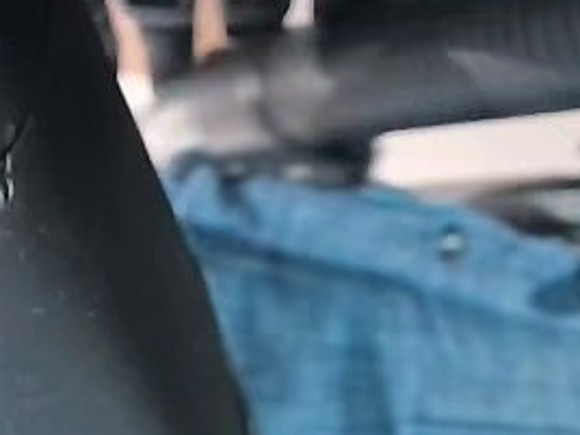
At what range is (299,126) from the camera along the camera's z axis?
14.5 cm

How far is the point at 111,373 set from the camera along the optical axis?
72mm

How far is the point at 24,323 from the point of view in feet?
0.215

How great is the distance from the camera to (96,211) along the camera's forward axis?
6.7cm

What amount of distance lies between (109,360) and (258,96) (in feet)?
0.282

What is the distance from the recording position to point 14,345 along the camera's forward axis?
67mm

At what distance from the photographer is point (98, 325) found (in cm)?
6.9

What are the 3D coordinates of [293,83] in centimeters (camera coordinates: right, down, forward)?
(0.0, -2.9, 14.0)

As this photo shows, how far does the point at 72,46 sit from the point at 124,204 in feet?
0.060

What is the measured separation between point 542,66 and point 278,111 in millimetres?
51

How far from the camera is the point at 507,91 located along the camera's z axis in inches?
5.46

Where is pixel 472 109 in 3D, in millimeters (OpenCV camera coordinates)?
(37, -23, 144)

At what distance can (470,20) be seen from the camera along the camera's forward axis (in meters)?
0.134

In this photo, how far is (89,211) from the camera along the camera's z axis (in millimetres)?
66

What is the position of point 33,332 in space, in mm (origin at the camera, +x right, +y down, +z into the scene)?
(-27, 12, 66)
